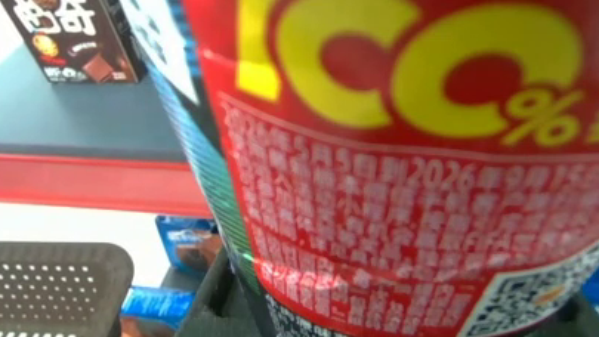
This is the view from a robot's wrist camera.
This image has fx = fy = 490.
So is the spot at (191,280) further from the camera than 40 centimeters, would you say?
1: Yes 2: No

1

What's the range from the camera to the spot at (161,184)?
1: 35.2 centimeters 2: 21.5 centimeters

1

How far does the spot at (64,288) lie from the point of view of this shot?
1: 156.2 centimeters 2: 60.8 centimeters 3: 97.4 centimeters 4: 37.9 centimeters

4

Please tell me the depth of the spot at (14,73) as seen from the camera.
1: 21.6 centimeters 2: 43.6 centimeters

2

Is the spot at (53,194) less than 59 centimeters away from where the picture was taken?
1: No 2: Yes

2

